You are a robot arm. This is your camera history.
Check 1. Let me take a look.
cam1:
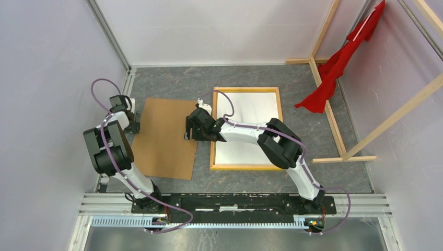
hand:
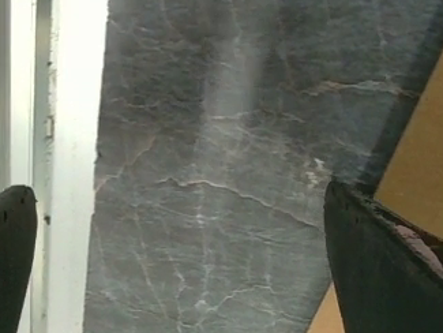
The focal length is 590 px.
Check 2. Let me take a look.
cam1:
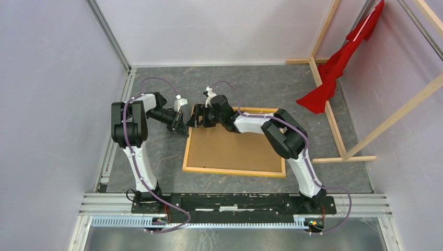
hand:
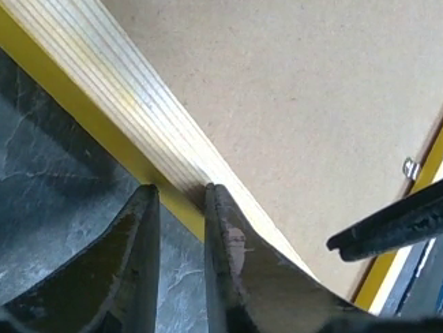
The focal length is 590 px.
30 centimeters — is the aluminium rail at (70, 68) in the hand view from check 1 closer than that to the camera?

Yes.

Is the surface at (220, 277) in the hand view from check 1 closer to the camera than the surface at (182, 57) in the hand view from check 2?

No.

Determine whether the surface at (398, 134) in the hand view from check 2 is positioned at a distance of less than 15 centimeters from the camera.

No.

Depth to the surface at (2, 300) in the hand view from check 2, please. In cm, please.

Roughly 13.4 centimeters.

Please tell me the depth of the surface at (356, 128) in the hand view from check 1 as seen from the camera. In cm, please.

Roughly 14.4 centimeters.

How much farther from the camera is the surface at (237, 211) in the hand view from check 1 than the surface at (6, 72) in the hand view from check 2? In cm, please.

4.9 centimeters.

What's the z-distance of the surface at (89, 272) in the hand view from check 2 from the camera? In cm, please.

Roughly 9.1 centimeters.

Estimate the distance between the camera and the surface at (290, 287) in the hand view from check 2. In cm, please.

Roughly 8.6 centimeters.

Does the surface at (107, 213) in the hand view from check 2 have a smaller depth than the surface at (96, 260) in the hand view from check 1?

Yes.

